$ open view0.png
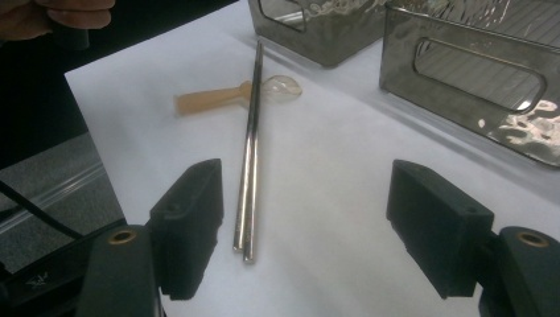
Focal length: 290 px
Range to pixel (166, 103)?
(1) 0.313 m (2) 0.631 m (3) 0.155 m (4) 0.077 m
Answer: 1
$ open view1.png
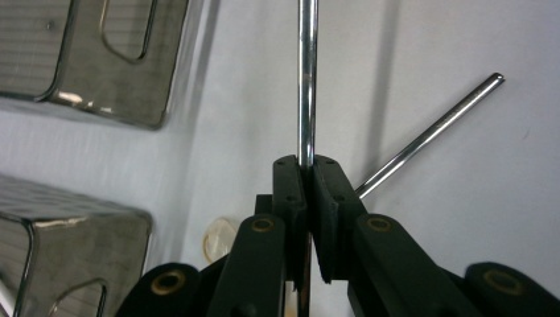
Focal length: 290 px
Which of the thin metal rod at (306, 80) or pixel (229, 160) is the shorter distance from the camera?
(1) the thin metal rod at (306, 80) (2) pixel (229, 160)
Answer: 1
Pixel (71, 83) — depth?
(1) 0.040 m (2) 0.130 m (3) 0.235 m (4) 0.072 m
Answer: 2
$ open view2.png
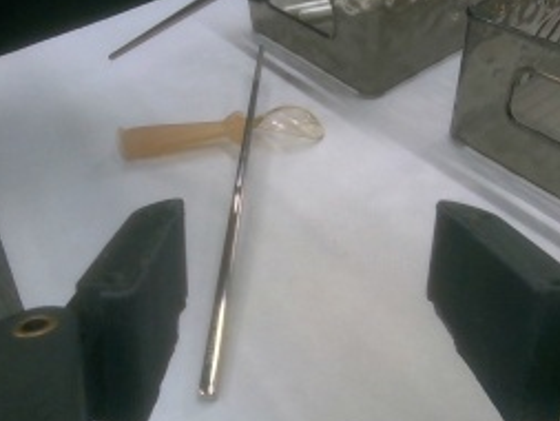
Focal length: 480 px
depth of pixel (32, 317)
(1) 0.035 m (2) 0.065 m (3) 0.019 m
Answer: 2
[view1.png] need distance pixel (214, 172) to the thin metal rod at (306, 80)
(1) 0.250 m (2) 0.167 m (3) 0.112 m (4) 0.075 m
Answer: 3
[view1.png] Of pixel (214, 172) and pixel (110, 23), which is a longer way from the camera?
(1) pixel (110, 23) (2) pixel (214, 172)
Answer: 2
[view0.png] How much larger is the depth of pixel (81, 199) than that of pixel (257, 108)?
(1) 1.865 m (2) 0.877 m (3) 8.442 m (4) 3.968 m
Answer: 2
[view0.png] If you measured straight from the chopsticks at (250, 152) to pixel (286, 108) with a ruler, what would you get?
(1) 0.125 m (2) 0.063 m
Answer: 2
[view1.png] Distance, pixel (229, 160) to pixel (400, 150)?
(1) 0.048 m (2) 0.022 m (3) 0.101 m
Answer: 3
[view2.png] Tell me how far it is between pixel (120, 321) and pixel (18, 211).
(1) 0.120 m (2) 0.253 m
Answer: 2
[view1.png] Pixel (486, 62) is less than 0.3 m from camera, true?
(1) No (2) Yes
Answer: 2
